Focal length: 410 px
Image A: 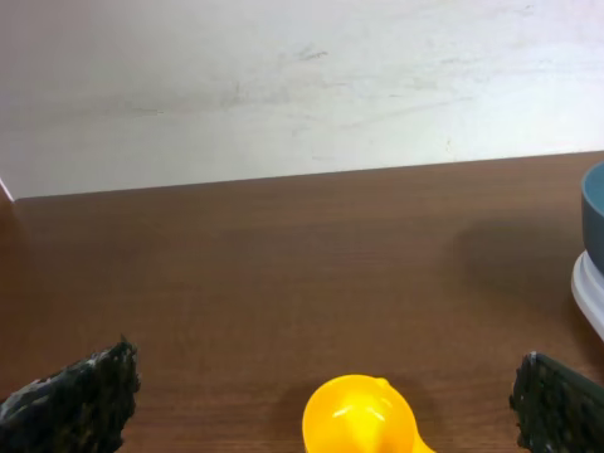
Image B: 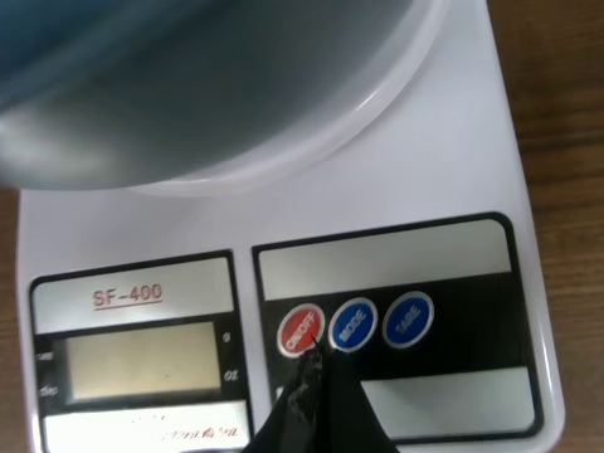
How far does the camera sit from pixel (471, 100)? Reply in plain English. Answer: Relative to the camera, pixel (471, 100) sits at a depth of 105 mm.
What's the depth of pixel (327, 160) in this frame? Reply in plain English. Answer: In camera coordinates, pixel (327, 160) has a depth of 112 mm.
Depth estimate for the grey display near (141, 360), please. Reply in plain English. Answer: Measured from the camera, the grey display near (141, 360) is 122 mm away.
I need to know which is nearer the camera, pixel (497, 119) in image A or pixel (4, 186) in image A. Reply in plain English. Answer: Between pixel (497, 119) in image A and pixel (4, 186) in image A, the lens is nearest to pixel (497, 119) in image A.
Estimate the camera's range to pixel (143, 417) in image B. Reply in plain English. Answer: The depth of pixel (143, 417) in image B is 121 mm.
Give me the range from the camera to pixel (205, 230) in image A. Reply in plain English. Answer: The camera's distance to pixel (205, 230) in image A comes out to 520 mm.
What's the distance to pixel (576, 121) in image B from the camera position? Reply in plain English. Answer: Seen from the camera, pixel (576, 121) in image B lies at a depth of 118 mm.
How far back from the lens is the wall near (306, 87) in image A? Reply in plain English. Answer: The depth of the wall near (306, 87) in image A is 568 mm.
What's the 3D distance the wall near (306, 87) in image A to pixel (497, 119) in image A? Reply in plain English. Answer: The wall near (306, 87) in image A and pixel (497, 119) in image A sit about 275 mm from each other.
